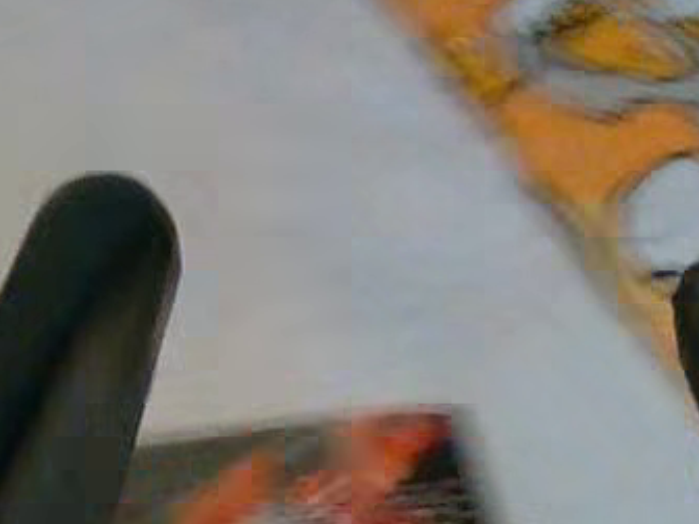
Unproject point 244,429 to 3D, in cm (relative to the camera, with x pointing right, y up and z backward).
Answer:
(-4.0, -6.4, -33.1)

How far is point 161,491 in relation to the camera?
30.4 centimetres

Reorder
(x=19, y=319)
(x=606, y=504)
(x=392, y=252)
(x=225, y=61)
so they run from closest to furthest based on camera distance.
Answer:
(x=19, y=319)
(x=606, y=504)
(x=392, y=252)
(x=225, y=61)

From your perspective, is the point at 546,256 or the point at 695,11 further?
the point at 695,11

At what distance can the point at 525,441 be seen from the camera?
1.137 feet

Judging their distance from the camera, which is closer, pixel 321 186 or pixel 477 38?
pixel 321 186

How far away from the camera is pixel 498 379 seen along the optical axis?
0.370 metres

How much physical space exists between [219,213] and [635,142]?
0.852 feet

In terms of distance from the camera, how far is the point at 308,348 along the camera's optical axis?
0.370 metres

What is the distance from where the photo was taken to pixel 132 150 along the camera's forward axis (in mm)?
460

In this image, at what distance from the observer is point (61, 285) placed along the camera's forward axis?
0.080 metres

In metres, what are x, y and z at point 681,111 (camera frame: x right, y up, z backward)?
(0.218, 0.099, -0.551)

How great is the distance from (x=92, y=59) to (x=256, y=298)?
0.231m

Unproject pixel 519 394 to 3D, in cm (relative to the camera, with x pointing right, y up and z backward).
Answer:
(7.2, -5.6, -36.5)

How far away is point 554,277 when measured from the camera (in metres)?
0.424

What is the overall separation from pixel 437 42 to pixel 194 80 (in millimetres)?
177

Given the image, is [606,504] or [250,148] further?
[250,148]

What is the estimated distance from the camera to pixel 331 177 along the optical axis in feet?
1.523

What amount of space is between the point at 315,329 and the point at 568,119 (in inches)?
9.54

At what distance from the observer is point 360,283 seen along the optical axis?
1.326 ft

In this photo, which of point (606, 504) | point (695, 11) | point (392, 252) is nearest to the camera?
point (606, 504)

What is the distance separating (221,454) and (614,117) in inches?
13.55

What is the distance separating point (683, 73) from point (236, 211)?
13.82 inches
